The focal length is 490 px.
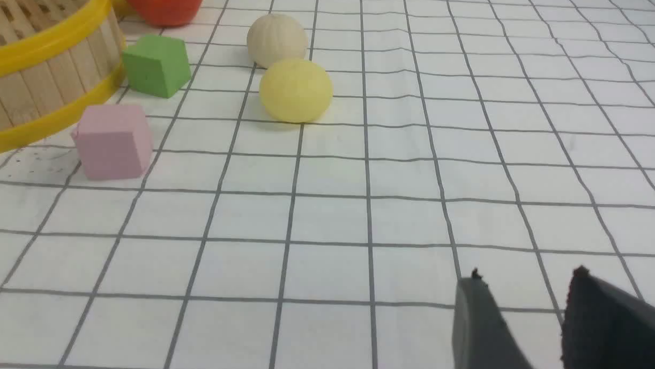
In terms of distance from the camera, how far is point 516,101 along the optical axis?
39.4cm

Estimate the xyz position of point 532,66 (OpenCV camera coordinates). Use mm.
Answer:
(184, -105, 438)

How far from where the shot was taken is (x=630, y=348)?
0.093 metres

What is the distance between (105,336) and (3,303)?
0.198 feet

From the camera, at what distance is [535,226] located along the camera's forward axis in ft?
0.953

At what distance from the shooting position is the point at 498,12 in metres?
0.526

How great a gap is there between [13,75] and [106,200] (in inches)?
4.09

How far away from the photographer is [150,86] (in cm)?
38.9

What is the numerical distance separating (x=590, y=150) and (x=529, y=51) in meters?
0.150

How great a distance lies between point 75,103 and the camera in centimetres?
36.1

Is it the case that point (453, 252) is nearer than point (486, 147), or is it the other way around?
point (453, 252)

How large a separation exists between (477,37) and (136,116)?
13.08 inches

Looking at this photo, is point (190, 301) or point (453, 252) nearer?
point (190, 301)

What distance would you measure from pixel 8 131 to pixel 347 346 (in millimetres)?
272

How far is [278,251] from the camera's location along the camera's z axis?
276 millimetres

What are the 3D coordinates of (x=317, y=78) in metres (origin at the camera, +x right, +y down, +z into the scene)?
(-0.007, -0.078, 0.360)

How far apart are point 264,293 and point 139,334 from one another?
6.3 cm

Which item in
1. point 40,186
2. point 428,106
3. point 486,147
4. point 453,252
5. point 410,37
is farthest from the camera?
point 410,37

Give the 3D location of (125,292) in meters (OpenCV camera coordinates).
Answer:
(-0.105, 0.056, 0.254)

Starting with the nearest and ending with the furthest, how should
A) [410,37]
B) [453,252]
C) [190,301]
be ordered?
1. [190,301]
2. [453,252]
3. [410,37]

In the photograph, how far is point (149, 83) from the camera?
1.273 feet

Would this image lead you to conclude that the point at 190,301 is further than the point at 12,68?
No

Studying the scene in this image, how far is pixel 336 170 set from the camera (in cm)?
32.9
